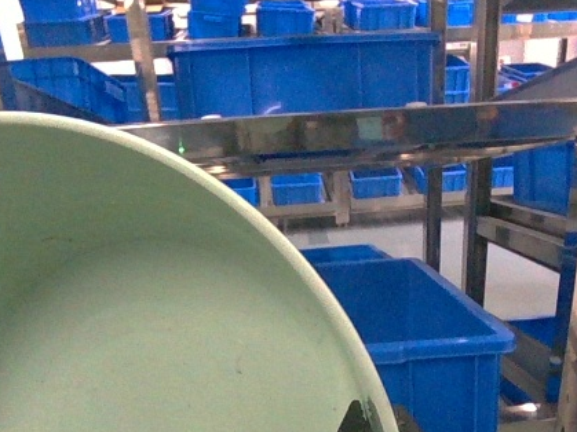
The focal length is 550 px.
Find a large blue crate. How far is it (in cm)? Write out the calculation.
Pixel: (350, 70)
Edges: (176, 80), (429, 67)
Size in the image = √((429 − 176)² + (80 − 67)²) = 253 px
Real size ≈ 45.4 cm
Depth = focal length × real size ÷ size in the image = 550 × 45.4 ÷ 253 = 98.7 cm
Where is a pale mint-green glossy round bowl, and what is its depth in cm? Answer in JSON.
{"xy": [120, 373], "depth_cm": 12.1}
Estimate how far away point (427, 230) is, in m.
1.425
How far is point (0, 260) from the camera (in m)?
0.116
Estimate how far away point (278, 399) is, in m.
0.110
